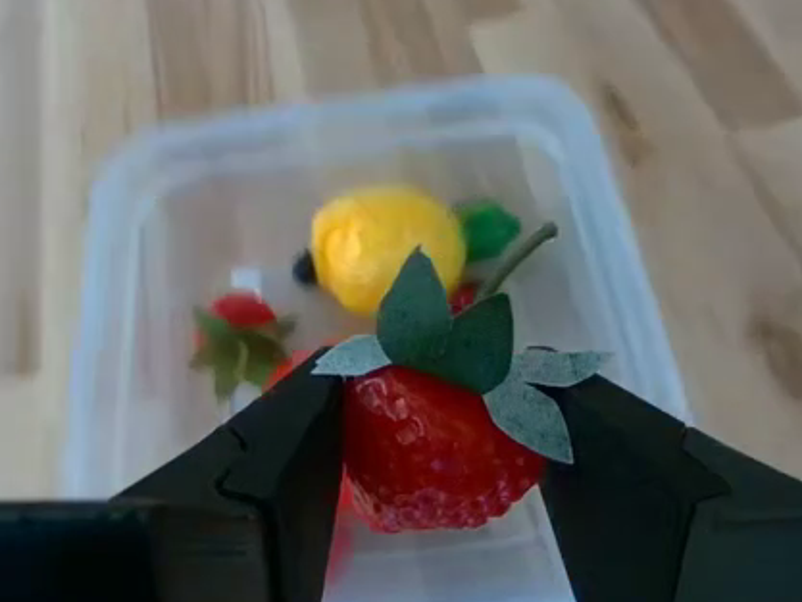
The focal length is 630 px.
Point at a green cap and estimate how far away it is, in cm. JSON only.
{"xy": [445, 327], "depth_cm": 9.6}
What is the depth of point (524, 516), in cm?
21.8
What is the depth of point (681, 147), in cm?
28.2
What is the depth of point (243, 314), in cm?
22.6
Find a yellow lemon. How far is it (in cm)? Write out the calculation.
Pixel: (387, 241)
Edge pixels: (313, 269), (461, 225)
Apparent span = √((461 - 313)² + (269 - 225)²) = 154 px
Real span ≈ 5.5 cm
Distance = focal length · real span / apparent span = 630 · 5.5 / 154 = 22.5 cm
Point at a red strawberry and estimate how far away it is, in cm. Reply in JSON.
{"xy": [433, 454], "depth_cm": 8.9}
